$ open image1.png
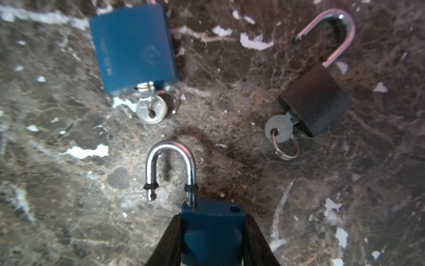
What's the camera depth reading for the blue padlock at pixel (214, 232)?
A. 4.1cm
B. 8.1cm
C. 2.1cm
B.
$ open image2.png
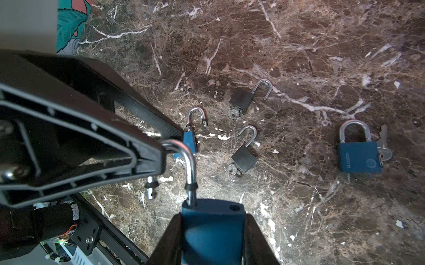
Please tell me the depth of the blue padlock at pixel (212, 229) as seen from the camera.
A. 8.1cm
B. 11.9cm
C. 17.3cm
A.
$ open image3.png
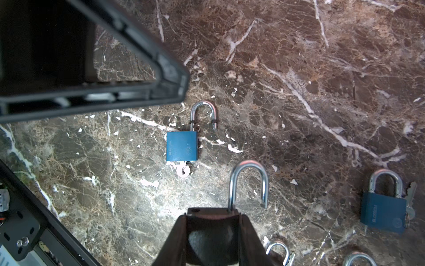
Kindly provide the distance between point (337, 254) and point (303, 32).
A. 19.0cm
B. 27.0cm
B.
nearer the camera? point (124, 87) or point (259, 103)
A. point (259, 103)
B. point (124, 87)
B.
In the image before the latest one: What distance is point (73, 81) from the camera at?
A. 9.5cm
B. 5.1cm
A.
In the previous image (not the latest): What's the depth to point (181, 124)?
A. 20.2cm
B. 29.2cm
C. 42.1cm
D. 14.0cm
B.
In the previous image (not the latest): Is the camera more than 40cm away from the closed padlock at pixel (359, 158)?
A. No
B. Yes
A.
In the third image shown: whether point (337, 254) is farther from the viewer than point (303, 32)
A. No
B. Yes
A.
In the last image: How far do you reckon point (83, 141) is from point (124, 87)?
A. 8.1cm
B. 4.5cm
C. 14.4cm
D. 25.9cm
D.
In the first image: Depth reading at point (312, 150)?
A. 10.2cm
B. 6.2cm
A.
